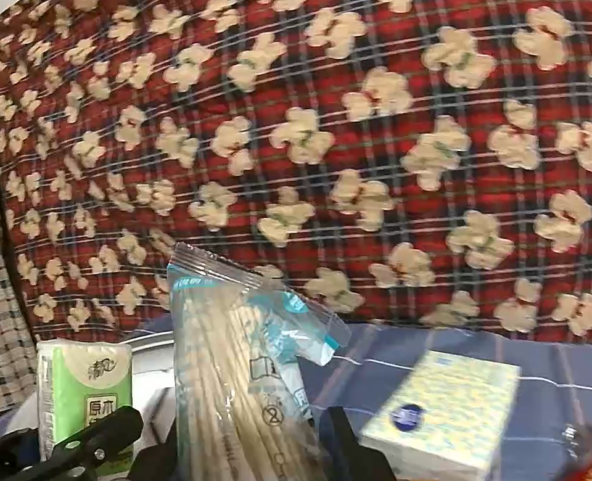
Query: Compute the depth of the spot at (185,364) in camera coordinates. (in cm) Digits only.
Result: 10.0
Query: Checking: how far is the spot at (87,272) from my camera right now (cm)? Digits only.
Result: 72.2
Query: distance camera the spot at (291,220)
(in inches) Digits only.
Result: 19.4
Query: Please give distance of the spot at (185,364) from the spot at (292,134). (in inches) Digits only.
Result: 15.3
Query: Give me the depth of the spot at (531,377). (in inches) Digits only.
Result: 13.2
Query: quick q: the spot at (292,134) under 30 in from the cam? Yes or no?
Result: yes
